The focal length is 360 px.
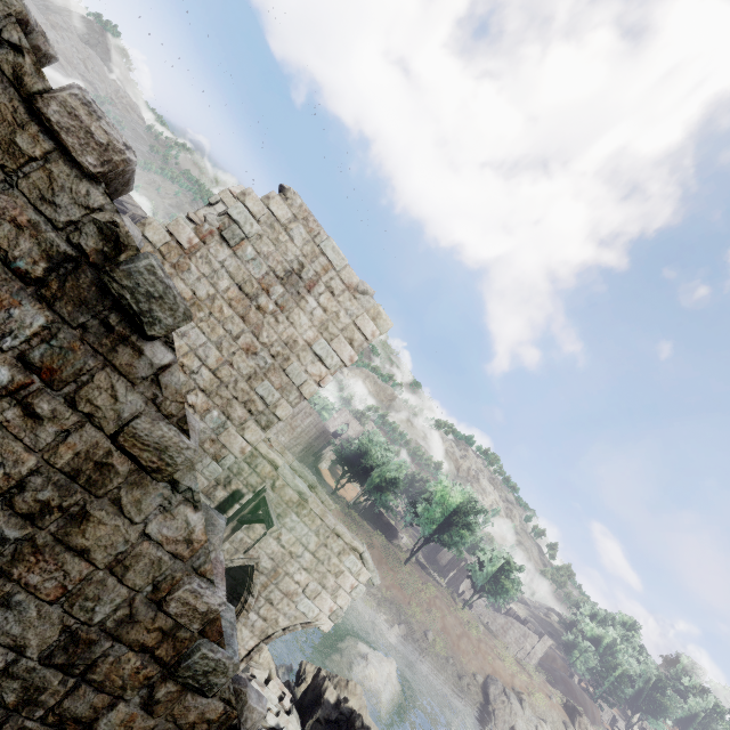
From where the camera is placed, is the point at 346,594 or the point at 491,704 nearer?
the point at 346,594

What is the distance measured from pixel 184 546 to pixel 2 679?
182cm

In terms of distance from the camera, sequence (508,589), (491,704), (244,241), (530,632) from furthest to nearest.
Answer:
1. (530,632)
2. (508,589)
3. (491,704)
4. (244,241)

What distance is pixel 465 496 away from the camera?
45531 millimetres

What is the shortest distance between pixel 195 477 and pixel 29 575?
158 cm

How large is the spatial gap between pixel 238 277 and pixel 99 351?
17.6 ft

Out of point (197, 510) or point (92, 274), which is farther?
point (197, 510)

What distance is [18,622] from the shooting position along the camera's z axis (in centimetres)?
339

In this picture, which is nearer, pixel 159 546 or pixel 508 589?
pixel 159 546

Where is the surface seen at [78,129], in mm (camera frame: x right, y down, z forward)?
(-2312, -1898, 2941)

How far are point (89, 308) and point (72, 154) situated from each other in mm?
1228

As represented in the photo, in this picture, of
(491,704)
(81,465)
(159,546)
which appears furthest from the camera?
(491,704)

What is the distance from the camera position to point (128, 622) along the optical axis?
381cm

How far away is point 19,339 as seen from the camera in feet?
9.95

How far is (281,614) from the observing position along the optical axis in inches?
403

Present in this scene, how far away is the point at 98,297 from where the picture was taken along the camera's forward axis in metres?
3.21

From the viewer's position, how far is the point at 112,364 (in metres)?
3.34

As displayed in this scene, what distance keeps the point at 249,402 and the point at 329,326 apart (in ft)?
8.56

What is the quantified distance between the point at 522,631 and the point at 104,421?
66214mm

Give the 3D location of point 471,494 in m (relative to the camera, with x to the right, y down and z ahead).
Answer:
(13.29, 16.14, 45.50)

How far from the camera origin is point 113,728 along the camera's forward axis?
155 inches

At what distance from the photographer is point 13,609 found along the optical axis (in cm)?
335

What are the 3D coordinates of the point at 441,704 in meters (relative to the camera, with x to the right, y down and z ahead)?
(6.75, 29.74, 31.98)
